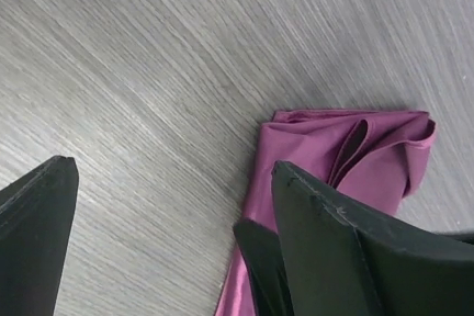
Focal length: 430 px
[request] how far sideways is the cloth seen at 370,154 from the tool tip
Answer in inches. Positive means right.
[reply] +5.6
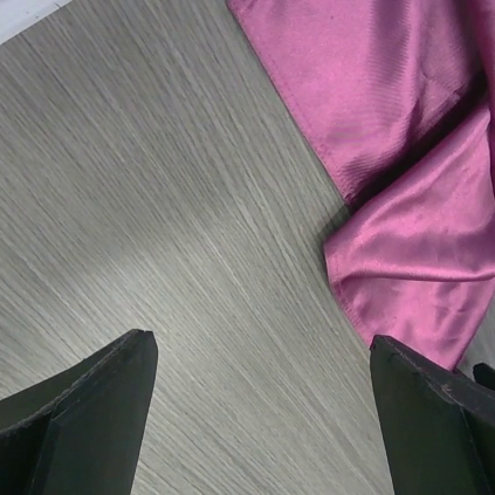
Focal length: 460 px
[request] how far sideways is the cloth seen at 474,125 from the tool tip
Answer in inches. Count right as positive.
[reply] +5.1
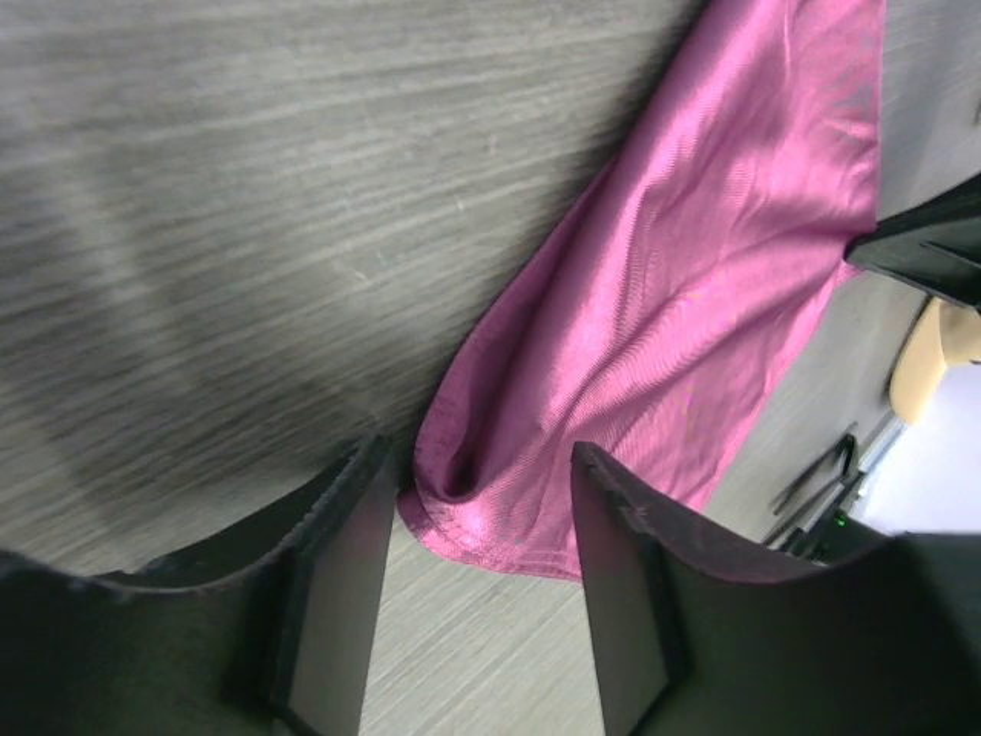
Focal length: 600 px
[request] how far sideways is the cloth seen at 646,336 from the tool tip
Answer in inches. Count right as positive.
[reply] +2.3
